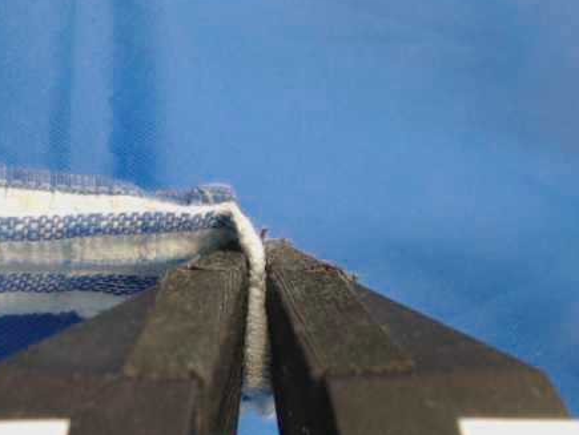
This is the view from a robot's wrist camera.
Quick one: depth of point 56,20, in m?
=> 0.277 metres
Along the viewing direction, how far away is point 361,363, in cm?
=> 8.6 centimetres
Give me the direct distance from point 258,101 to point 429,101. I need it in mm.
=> 65 millimetres
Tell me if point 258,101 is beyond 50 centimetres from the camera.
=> no
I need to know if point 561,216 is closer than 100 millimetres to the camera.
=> no
